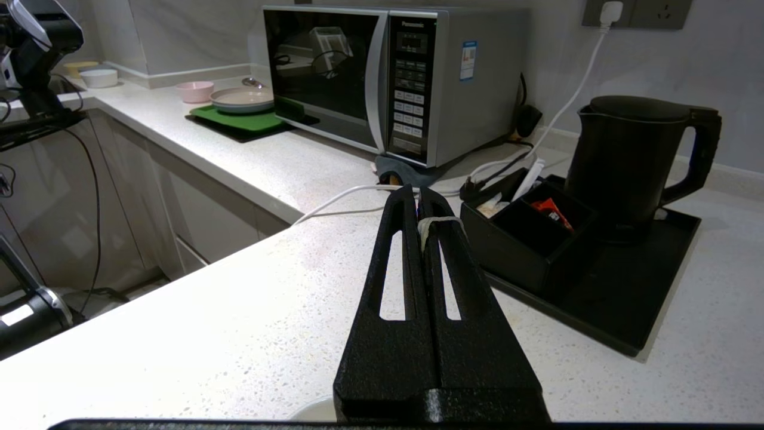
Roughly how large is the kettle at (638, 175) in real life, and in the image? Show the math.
Real size: about 19.6 cm
Edge pixels: (626, 242), (653, 99)
Size in the image = sqrt((653 - 626)^2 + (242 - 99)^2) = 146 px
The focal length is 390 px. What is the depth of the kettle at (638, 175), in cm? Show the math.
Depth = focal length * real size / size in the image = 390 * 19.6 / 146 = 52.4 cm
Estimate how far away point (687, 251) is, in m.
0.543
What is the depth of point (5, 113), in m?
1.000
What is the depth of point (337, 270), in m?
0.505
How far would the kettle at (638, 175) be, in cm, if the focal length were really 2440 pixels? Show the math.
Depth = focal length * real size / size in the image = 2440 * 19.6 / 146 = 327.6 cm
